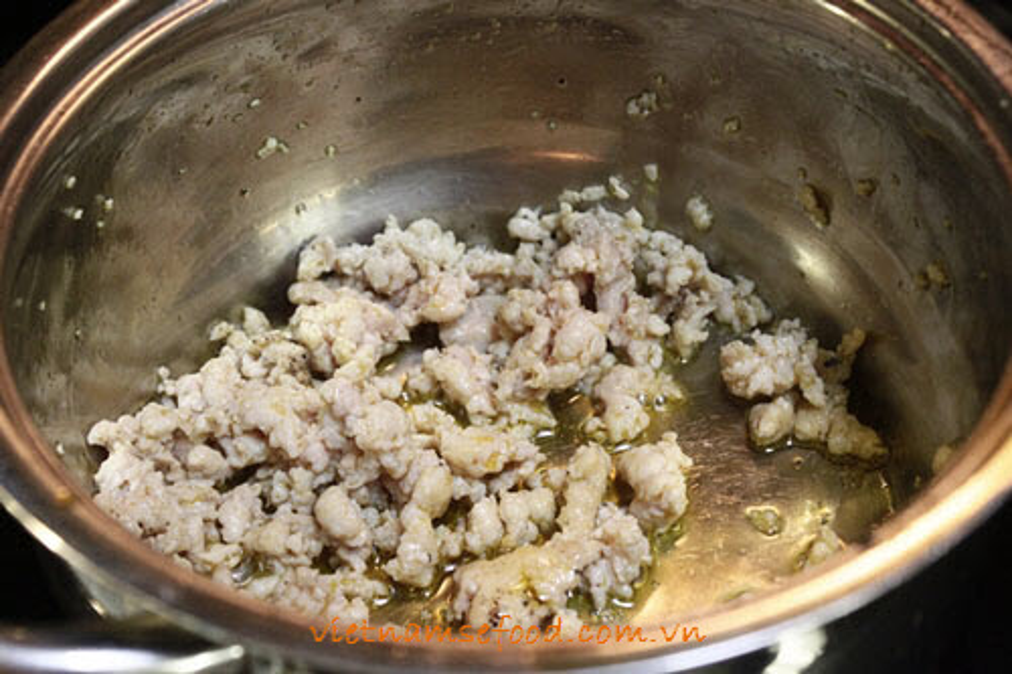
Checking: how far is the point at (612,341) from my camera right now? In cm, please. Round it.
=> 37 centimetres.
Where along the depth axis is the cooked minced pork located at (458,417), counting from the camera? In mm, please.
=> 361 millimetres.
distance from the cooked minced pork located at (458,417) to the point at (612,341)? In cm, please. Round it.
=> 4 centimetres.
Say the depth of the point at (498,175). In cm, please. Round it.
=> 39 centimetres.
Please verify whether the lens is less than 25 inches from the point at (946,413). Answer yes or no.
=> Yes.
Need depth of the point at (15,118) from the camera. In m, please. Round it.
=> 0.32 metres.
